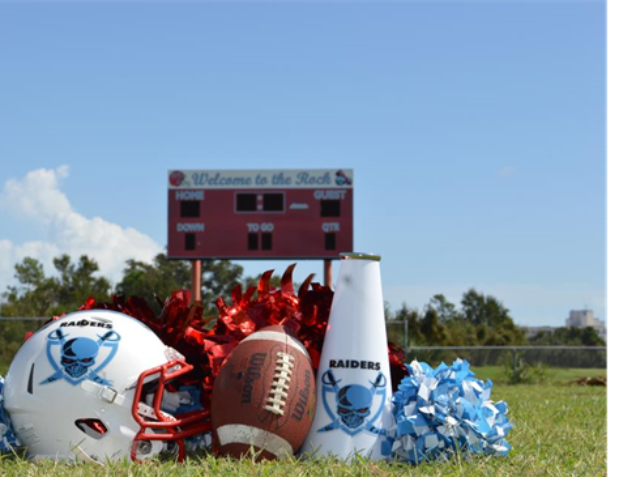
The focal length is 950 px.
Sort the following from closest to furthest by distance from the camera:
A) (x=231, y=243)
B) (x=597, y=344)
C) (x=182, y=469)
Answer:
(x=182, y=469)
(x=231, y=243)
(x=597, y=344)

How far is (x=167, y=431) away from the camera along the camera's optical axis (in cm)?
467

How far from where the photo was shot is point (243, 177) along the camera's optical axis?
1784cm

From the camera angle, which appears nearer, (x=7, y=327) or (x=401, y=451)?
(x=401, y=451)

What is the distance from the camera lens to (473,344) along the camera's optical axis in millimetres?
24498

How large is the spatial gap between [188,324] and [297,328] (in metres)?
0.65

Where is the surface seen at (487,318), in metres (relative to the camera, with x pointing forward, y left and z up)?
(31.72, -5.58, -2.62)

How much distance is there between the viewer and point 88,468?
422cm

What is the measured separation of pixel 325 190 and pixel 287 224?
3.11ft

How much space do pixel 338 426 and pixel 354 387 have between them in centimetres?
20

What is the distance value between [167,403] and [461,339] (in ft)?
66.0

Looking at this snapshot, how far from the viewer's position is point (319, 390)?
15.4ft

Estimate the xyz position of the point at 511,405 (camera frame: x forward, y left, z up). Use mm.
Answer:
(9835, -1965, -1705)

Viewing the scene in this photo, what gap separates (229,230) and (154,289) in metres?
14.8

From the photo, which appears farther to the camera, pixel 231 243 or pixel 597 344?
pixel 597 344

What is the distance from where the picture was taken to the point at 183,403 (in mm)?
4934

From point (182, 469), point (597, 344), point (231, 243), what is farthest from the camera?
point (597, 344)

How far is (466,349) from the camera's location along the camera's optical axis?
18.4 metres

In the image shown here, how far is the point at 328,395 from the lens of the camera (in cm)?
466

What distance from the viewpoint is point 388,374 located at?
15.7 feet

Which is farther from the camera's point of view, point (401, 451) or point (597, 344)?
point (597, 344)

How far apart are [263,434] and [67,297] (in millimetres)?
27214

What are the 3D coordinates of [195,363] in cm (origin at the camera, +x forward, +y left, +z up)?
(504, 66, -67)
